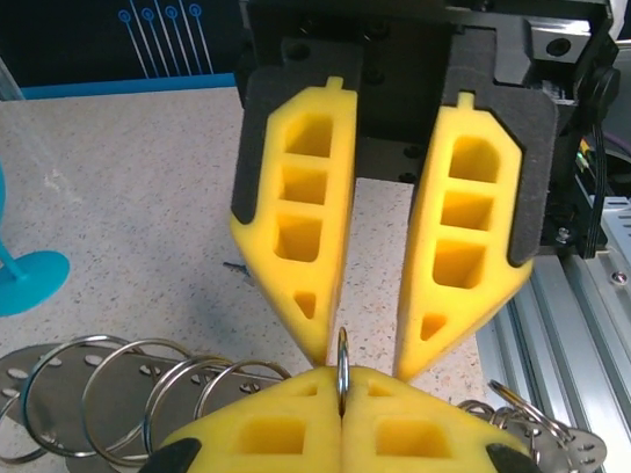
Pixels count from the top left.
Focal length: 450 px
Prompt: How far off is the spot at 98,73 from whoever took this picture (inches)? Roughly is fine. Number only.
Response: 29

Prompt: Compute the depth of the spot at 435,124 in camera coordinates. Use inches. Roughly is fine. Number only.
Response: 4

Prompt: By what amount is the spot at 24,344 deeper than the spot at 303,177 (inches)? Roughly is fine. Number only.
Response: 10

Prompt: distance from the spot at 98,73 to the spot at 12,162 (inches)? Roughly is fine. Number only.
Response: 10

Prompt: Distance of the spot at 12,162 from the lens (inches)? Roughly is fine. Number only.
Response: 23

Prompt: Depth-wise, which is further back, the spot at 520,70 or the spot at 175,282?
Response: spot at 175,282

